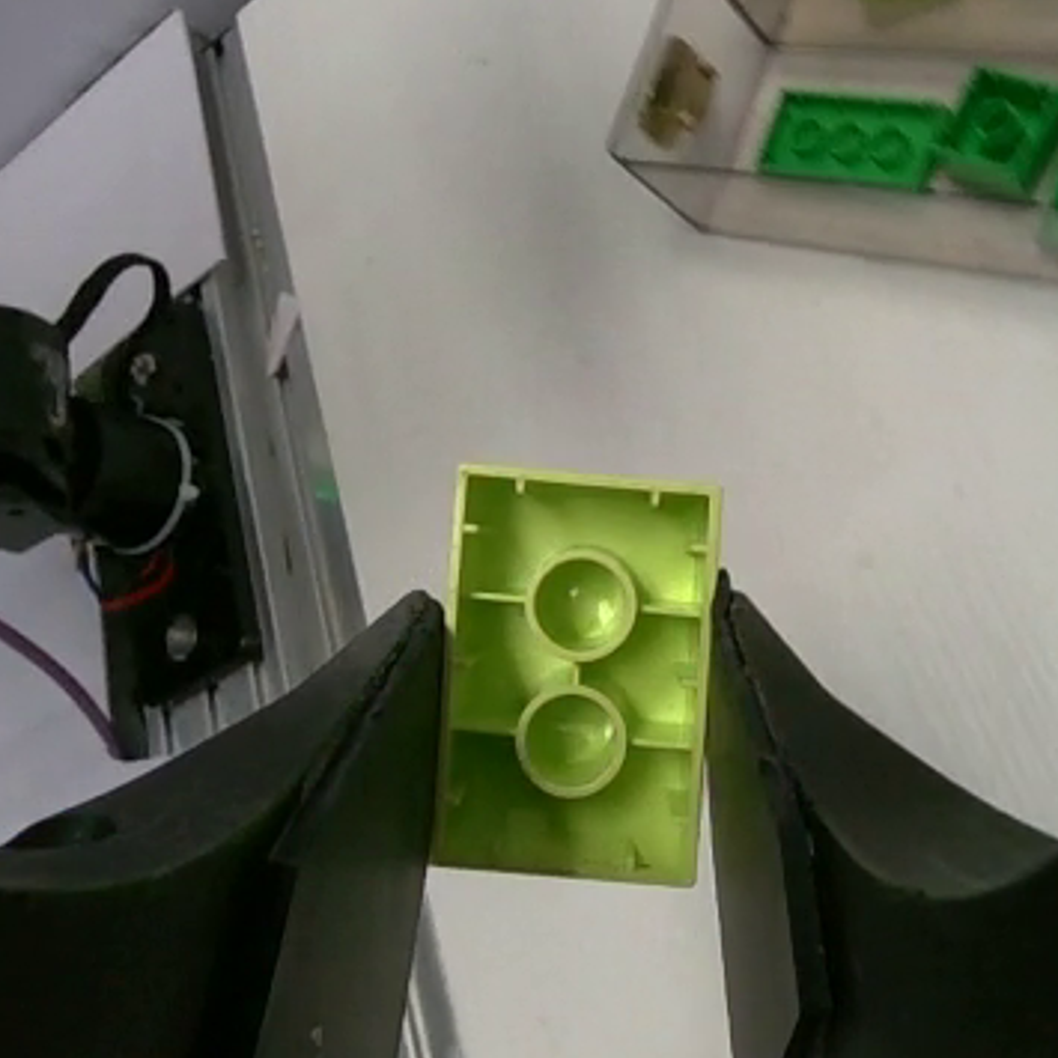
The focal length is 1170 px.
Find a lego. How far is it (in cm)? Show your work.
Location: (582, 576)
Endpoints: (563, 874), (590, 479)
Span in the image = √((590 − 563)² + (874 − 479)²) = 396 px
Actual span ≈ 4.7 cm
Distance from the camera = focal length × actual span / span in the image = 1170 × 4.7 / 396 = 13.9 cm
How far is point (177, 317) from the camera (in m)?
0.594
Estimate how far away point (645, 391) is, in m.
0.443
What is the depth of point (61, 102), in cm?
71.3
